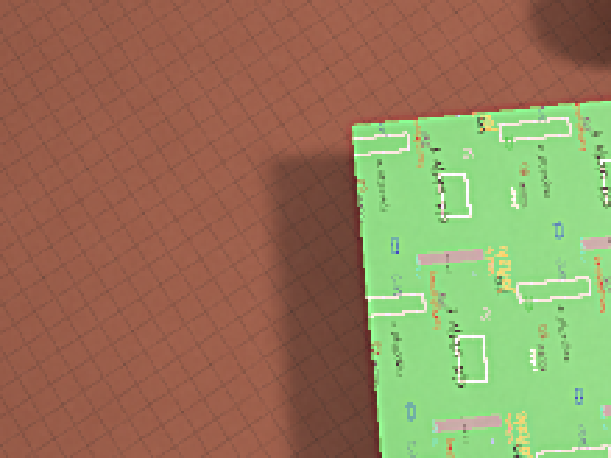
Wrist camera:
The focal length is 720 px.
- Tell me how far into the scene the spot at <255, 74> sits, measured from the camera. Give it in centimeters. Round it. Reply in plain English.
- The z-distance from the camera to the spot at <255, 74> is 27 centimetres.
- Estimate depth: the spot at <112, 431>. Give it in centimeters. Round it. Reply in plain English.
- From the viewpoint of this photo, the spot at <112, 431> is 25 centimetres away.
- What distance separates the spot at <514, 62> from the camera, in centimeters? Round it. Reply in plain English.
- The spot at <514, 62> has a depth from the camera of 26 centimetres.
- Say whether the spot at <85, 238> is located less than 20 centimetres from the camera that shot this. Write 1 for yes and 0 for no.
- 0
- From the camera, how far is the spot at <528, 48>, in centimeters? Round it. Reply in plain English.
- In this image, the depth of the spot at <528, 48> is roughly 26 centimetres.
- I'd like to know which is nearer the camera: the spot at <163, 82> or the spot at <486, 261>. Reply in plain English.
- In the comparison between the spot at <163, 82> and the spot at <486, 261>, the closer to the camera is the spot at <486, 261>.
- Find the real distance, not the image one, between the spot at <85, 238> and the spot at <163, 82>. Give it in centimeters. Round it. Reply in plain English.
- The distance from the spot at <85, 238> to the spot at <163, 82> is 6 centimetres.
